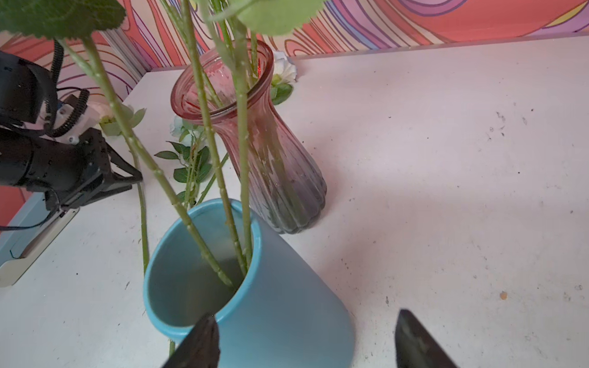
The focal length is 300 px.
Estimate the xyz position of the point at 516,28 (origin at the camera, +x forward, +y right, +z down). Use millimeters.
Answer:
(475, 378, -246)

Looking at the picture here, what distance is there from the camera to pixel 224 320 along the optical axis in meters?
0.146

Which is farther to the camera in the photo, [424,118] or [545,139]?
[424,118]

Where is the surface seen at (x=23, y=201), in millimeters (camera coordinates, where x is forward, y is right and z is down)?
(658, -573, 31)

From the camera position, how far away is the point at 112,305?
0.443 metres

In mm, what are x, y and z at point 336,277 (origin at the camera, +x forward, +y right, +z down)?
(360, 50, 101)

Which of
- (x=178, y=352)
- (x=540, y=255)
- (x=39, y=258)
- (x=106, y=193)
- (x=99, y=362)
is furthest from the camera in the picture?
(x=39, y=258)

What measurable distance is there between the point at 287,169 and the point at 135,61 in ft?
2.307

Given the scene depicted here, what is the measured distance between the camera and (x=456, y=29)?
1.670 feet

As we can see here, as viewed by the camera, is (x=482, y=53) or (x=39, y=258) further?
(x=39, y=258)

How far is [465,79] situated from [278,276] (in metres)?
0.445

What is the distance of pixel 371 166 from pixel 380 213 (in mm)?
71

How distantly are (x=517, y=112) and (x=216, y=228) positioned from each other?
421 millimetres

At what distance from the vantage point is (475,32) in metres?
0.501

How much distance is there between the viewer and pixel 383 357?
1.001 ft

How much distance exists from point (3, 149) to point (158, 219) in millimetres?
220

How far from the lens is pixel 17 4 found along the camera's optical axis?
0.090m

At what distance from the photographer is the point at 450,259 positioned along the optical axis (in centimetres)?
32.9

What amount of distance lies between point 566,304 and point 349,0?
520mm

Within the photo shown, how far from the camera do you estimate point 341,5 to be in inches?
21.57

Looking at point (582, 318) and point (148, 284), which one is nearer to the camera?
point (148, 284)

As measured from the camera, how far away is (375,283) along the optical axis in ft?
1.125

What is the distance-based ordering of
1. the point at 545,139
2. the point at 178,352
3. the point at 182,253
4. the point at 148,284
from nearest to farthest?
the point at 178,352, the point at 148,284, the point at 182,253, the point at 545,139
